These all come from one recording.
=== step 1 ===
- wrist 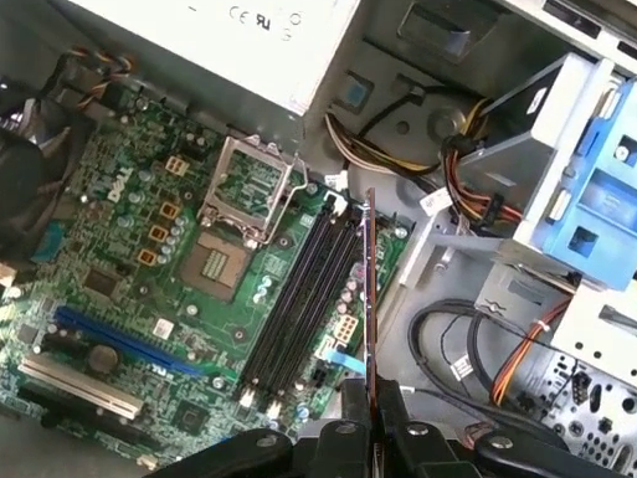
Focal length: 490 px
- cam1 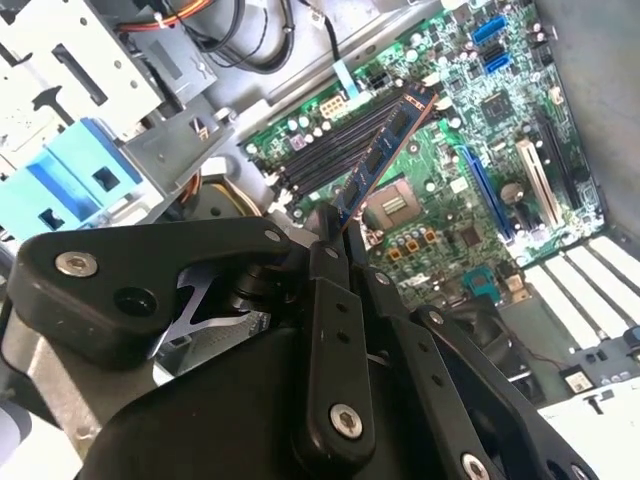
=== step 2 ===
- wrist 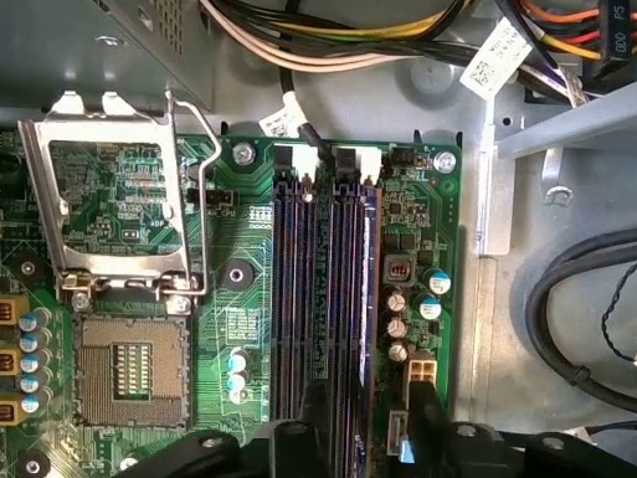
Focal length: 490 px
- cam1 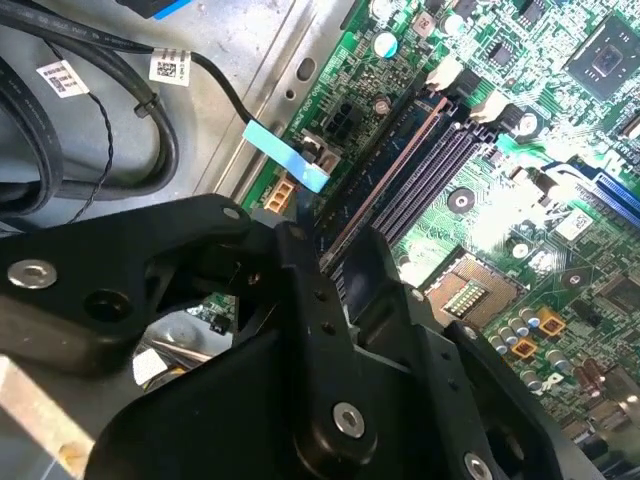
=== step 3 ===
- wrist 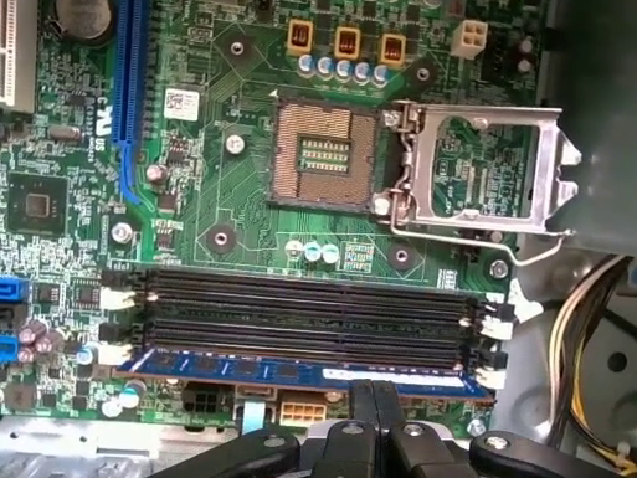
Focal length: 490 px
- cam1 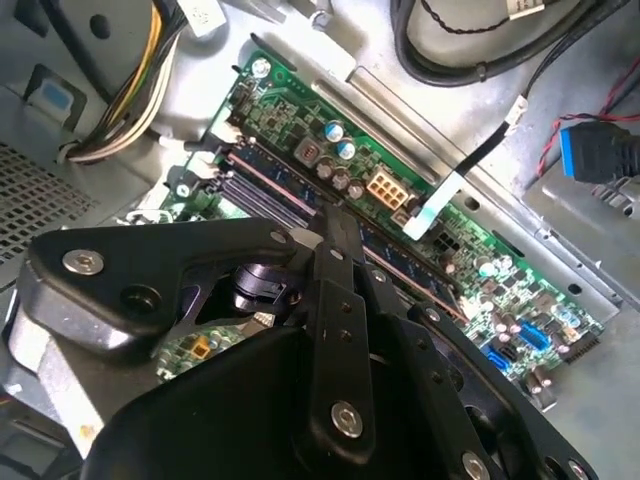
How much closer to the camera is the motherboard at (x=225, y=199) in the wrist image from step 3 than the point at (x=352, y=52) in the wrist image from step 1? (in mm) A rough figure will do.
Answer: 124 millimetres
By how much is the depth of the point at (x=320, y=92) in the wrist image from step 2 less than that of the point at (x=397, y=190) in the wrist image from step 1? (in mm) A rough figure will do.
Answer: 183 millimetres
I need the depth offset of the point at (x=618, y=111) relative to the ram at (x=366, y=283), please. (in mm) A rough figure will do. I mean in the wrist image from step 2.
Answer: -65 millimetres
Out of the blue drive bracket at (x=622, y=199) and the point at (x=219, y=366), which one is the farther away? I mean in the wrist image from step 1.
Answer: The point at (x=219, y=366)
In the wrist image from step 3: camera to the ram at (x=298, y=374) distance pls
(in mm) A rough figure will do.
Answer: 182 millimetres
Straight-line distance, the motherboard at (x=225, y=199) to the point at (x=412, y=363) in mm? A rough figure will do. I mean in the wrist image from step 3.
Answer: 103 millimetres
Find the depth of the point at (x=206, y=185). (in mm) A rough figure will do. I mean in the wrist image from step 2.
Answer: 176 millimetres
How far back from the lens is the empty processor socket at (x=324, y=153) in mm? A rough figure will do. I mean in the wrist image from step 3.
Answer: 201 millimetres
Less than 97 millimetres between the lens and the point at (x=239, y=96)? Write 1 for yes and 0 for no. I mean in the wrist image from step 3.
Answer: 0
